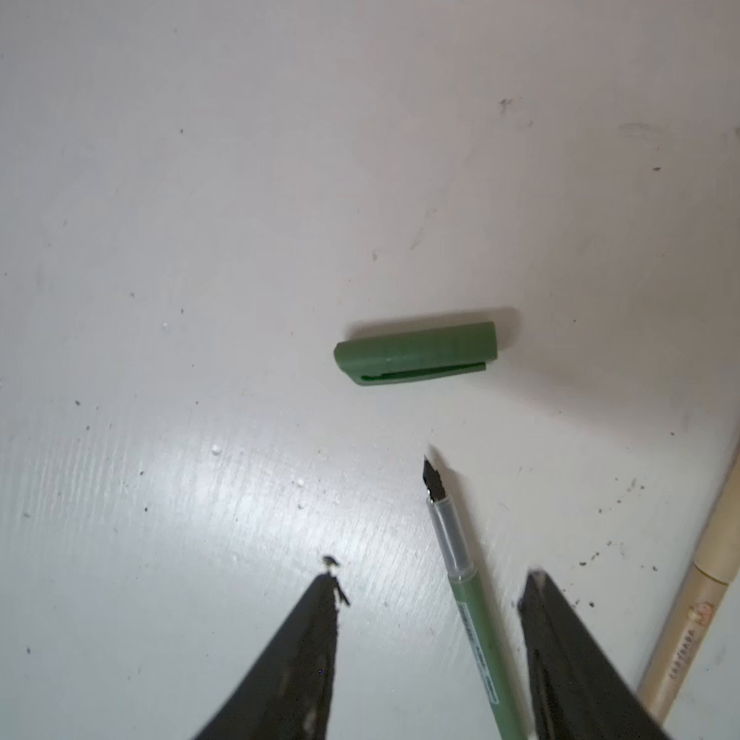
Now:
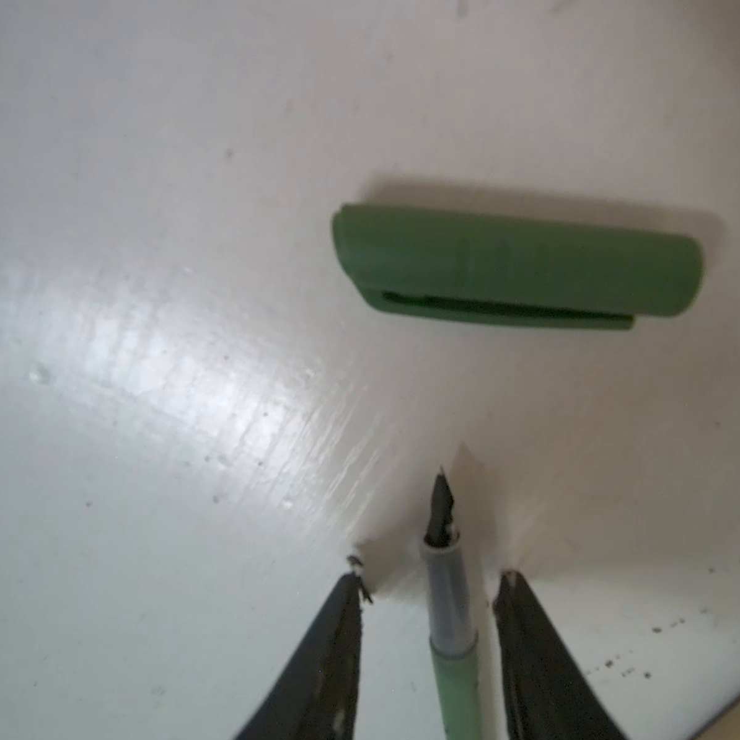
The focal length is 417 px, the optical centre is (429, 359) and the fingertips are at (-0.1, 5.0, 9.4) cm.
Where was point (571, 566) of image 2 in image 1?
[511, 521]
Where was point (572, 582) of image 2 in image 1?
[515, 533]
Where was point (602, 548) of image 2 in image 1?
[525, 505]
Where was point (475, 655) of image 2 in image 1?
[477, 577]
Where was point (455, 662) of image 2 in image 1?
[464, 581]
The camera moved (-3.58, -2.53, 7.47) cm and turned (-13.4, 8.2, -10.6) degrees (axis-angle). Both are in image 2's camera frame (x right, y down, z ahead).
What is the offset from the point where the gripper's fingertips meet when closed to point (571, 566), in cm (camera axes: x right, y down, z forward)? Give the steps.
Match in image 1: (511, 521)
Lens distortion: small
Corrected for the turn = (511, 521) rotated by (13.4, -8.2, 10.6) degrees = (427, 421)
Shift in y = 421 − 566 = -145 px
Pixels from centre = 421 − 359 = 62 px
Depth = (focal length × move down − pixels from centre × move ahead) / shift = (417 × (-2.53) − 62 × 7.47) / (-145) = (-1055.01 − 463.14) / (-145) = -1518.15 / (-145) = 10.5 cm
Right of the camera ≈ 3.5 cm
Down from the camera ≈ 4.9 cm
Offset = (right, down, depth) − fingertips = (3.5, 4.9, 10.5) − (-0.1, 5.0, 9.4) = (3.6, -0.1, 1.1) cm
Between the fingers? maybe
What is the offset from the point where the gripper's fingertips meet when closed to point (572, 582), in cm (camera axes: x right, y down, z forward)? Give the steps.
Match in image 1: (515, 533)
Lens distortion: small
Corrected for the turn = (515, 533) rotated by (13.4, -8.2, 10.6) degrees = (429, 432)
Shift in y = 432 − 582 = -150 px
Pixels from centre = 432 − 359 = 73 px
Depth = (focal length × move down − pixels from centre × move ahead) / shift = (417 × (-2.53) − 73 × 7.47) / (-150) = (-1055.01 − 545.31) / (-150) = -1600.32 / (-150) = 10.7 cm
Right of the camera ≈ 3.6 cm
Down from the camera ≈ 5.4 cm
Offset = (right, down, depth) − fingertips = (3.6, 5.4, 10.7) − (-0.1, 5.0, 9.4) = (3.7, 0.4, 1.3) cm
Between the fingers? maybe
